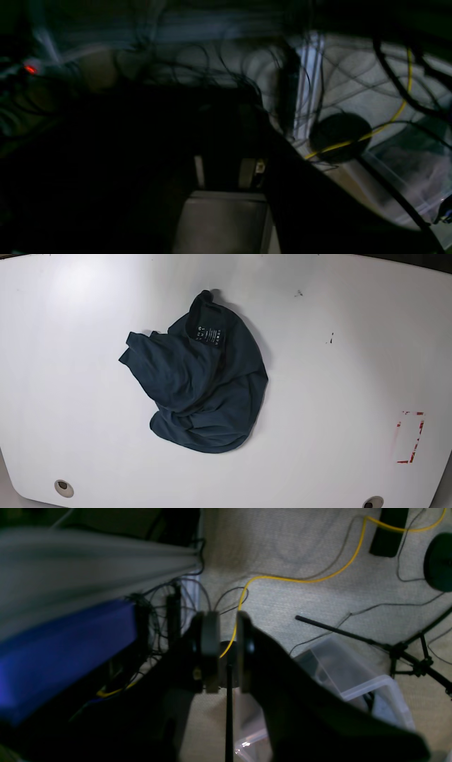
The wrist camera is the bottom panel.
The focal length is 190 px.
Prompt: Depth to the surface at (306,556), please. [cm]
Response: 63.3

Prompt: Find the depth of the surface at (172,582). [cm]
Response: 62.9

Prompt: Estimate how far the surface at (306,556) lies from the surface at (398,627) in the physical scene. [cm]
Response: 45.7

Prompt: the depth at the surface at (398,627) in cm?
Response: 72.1

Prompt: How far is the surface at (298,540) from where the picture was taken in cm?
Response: 61.5

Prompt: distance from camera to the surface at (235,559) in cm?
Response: 64.1

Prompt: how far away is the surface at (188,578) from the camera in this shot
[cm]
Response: 62.8

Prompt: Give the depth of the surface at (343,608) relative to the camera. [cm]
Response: 69.9

